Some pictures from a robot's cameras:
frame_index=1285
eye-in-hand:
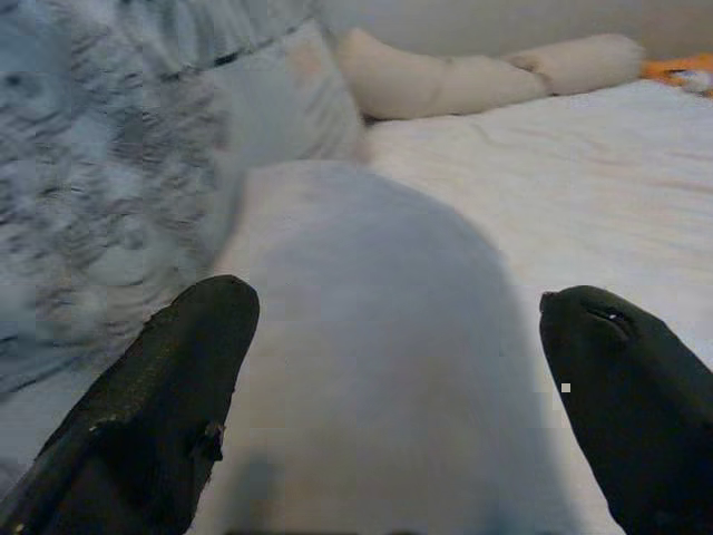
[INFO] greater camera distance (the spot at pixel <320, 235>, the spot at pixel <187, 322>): The spot at pixel <320, 235>.
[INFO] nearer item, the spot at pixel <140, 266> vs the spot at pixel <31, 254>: The spot at pixel <31, 254>.
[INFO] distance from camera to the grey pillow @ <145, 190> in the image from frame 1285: 280 mm.
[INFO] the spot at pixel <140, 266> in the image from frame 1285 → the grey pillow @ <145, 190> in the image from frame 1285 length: 52 mm.
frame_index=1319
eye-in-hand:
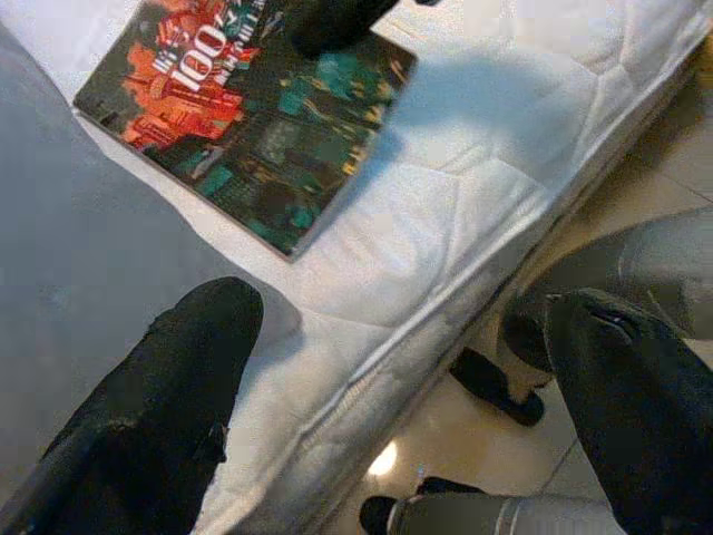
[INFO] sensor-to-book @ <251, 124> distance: 304 mm.
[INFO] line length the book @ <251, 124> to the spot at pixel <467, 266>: 195 mm.
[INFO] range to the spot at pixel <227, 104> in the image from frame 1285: 398 mm.
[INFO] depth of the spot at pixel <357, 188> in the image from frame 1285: 329 mm.
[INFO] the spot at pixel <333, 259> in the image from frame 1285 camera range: 250 mm.
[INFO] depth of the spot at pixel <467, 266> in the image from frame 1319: 365 mm.
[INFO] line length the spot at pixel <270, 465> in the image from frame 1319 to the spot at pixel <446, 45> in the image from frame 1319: 347 mm.
